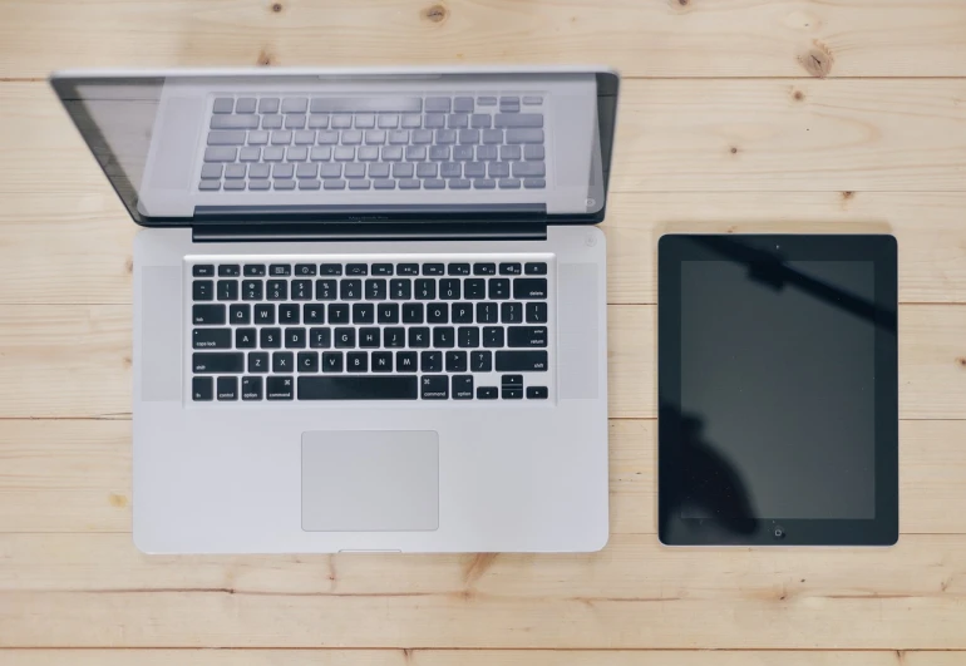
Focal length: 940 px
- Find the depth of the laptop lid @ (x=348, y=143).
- Estimated at 25in.
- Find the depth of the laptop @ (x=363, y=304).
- Estimated at 28in.
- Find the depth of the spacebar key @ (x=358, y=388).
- Estimated at 28in.
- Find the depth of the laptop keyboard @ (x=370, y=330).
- Estimated at 28in.
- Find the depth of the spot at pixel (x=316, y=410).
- Estimated at 28in.
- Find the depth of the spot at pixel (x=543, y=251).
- Estimated at 28in.
